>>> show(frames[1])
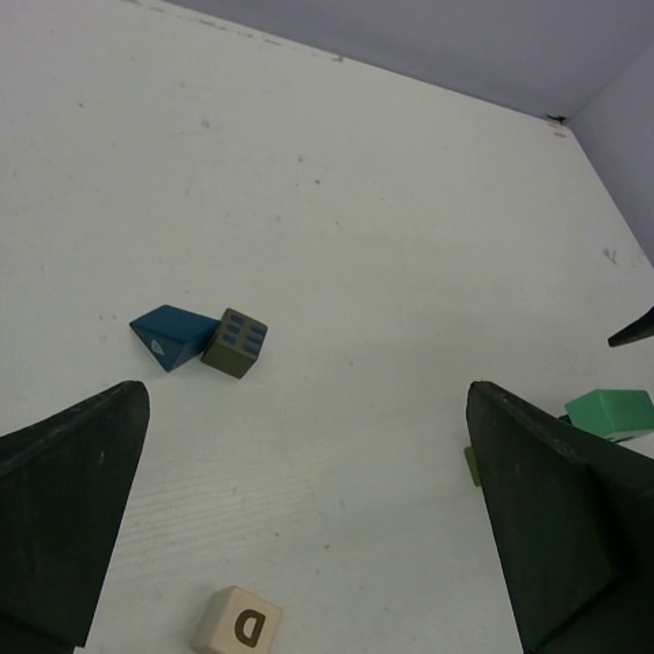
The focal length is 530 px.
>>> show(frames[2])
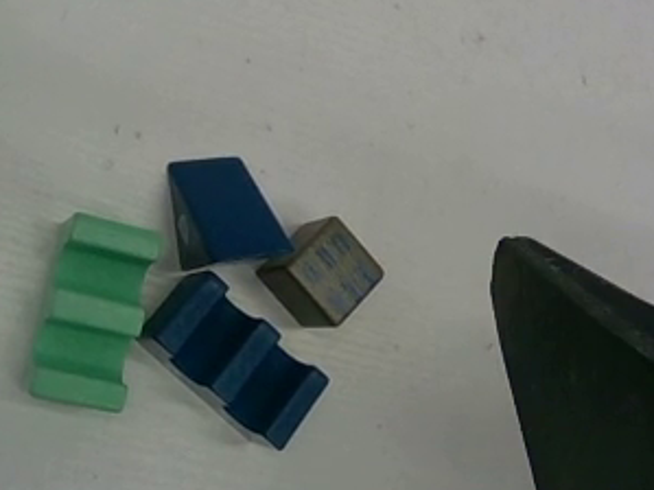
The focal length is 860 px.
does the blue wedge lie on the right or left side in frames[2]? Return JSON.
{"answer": "left"}
